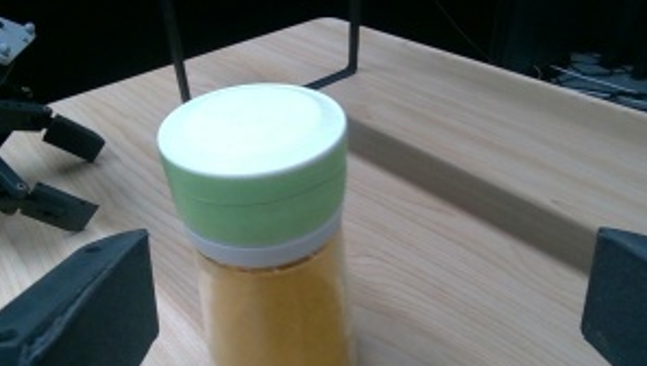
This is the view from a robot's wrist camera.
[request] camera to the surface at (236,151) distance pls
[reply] 12.9 cm.
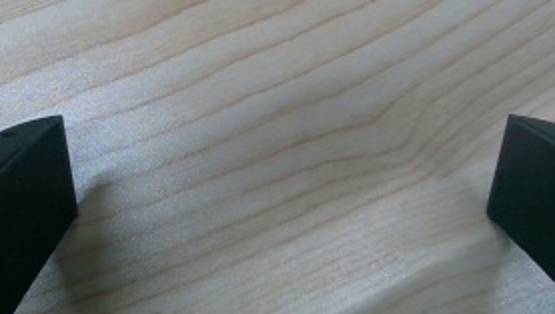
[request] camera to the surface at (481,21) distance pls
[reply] 16.5 cm.
